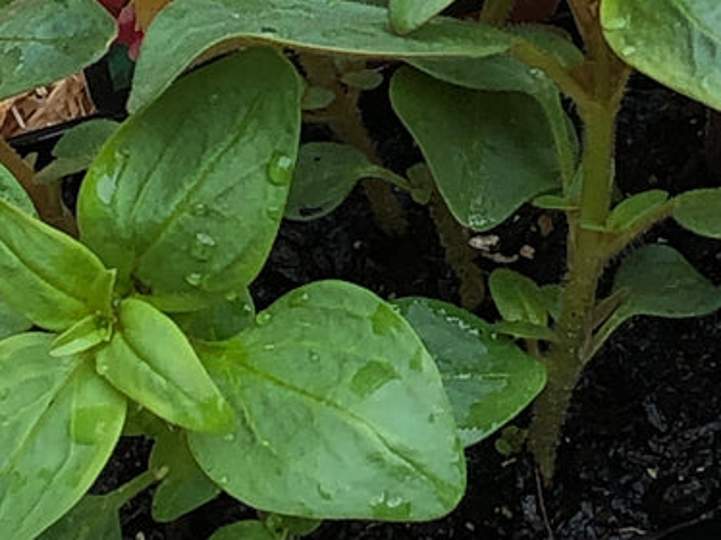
Q1. What's the minimum gripper opening that fits around the plant stem at (583, 236)? Tell me briefly.
A1. For the plant stem at (583, 236), the width is 5 mm.

Q2. Tell me the distance between the camera and the plant stem at (583, 236). Tell me briefly.
A2. The depth of the plant stem at (583, 236) is 299 mm.

